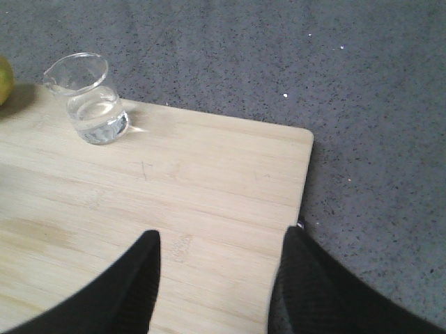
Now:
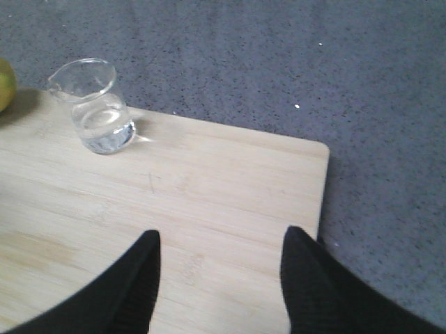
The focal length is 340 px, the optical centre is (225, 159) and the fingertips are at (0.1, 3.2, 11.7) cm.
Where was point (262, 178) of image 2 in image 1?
[249, 163]
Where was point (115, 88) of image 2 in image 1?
[108, 80]
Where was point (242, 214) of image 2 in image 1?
[229, 197]
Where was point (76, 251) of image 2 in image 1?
[72, 234]
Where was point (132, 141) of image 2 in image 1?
[126, 132]
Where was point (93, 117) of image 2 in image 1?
[88, 109]
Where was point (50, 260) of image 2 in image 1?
[48, 243]
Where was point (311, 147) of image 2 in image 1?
[296, 133]
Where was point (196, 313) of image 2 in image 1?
[184, 286]
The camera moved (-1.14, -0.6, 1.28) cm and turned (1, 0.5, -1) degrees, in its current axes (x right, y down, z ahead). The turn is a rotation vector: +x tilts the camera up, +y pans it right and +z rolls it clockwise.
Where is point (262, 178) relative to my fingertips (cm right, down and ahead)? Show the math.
In image 1: (249, 163)
Lens distortion: small
Corrected for the turn = (249, 163) rotated by (-1, -0.5, 1) degrees = (246, 169)
Parallax in x = 246 − 262 = -16 px
Pixels from centre = 246 − 225 = 21 px
Depth = (focal length × move right − pixels from centre × move ahead) / parallax = (340 × (-1.14) − 21 × 1.28) / (-16) = (-387.6 − 26.88) / (-16) = -414.48 / (-16) = 25.9 cm
Right of the camera = (x − centre x) × depth / focal length = (262 − 225) × 25.9 / 340 = 2.8 cm
Down from the camera = (y − centre y) × depth / focal length = (178 − 159) × 25.9 / 340 = 1.4 cm
Offset = (right, down, depth) − fingertips = (2.8, 1.4, 25.9) − (0.1, 3.2, 11.7) = (2.7, -1.8, 14.2) cm
Between the fingers? no
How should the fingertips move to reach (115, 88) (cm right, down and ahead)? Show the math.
In image 1: (108, 80)
Lens distortion: small
Corrected for the turn = (108, 80) rotated by (-1, -0.5, 1) degrees = (106, 84)
Parallax in x = 106 − 115 = -9 px, too small to triangulate
Depth ≈ 24.9 cm
Right of the camera = (x − centre x) × depth / focal length = (115 − 225) × 24.9 / 340 = -8.1 cm
Down from the camera = (y − centre y) × depth / focal length = (88 − 159) × 24.9 / 340 = -5.2 cm
Offset = (right, down, depth) − fingertips = (-8.1, -5.2, 24.9) − (0.1, 3.2, 11.7) = (-8.2, -8.4, 13.2) cm
Between the fingers? no
